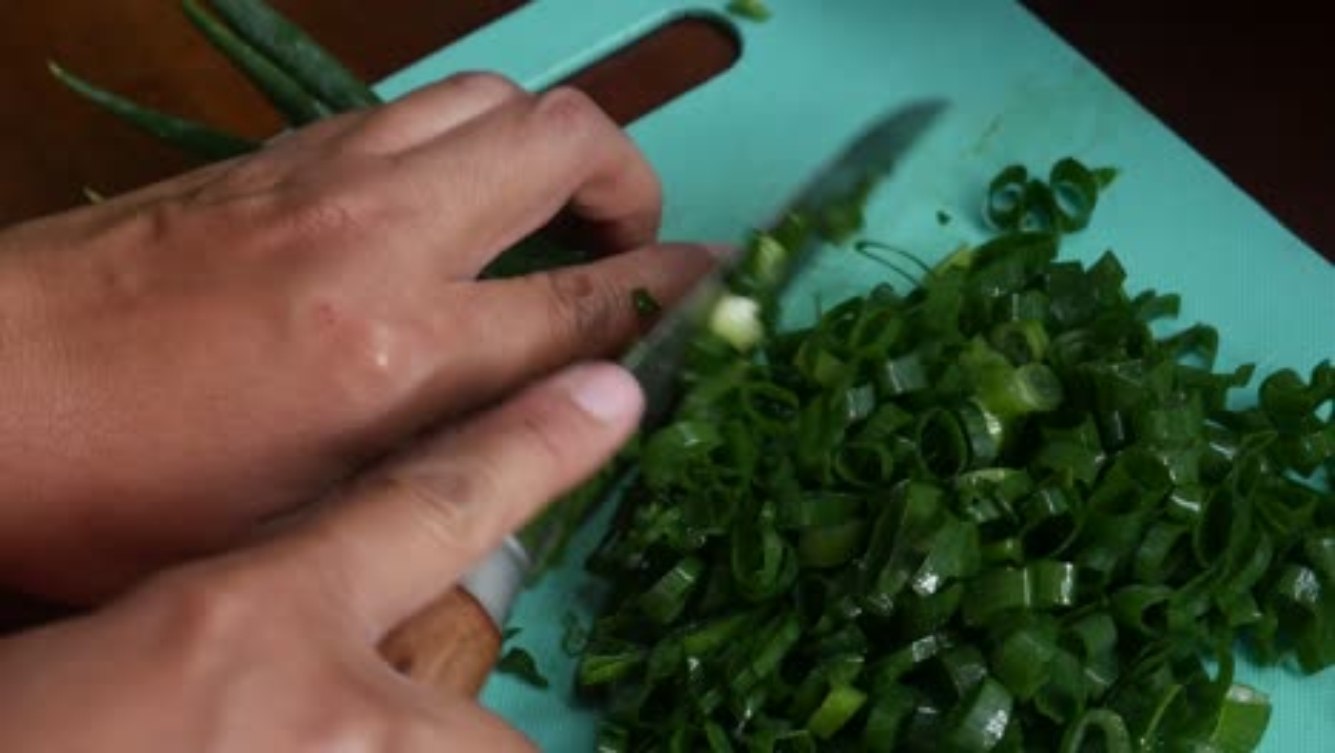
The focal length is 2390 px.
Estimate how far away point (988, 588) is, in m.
0.46
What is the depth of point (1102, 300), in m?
0.51
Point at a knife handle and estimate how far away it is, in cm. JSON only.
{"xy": [460, 626], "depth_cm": 38.5}
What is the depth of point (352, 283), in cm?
42.6
